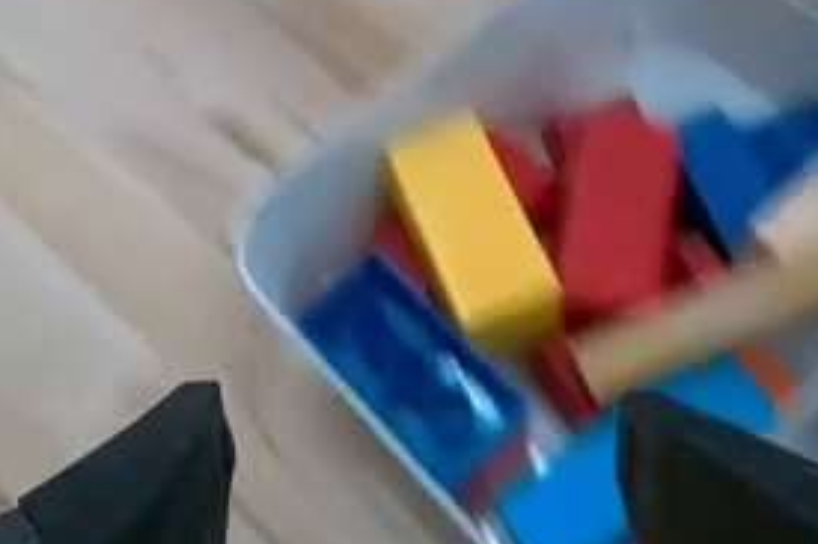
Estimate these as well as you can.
Question: Based on the photo, is the small blue brick at pixel [435, 390] too wide to grip with fingers that open to 58 mm?
A: No B: Yes
Answer: A: No

Question: For moving the small blue brick at pixel [435, 390] to the yellow block at pixel [483, 251], state the direction in the image: up or down.
A: down B: up
Answer: B: up

Question: if the fingers only open to 60 mm, is the yellow block at pixel [483, 251] too wide for them?
A: Yes B: No
Answer: B: No

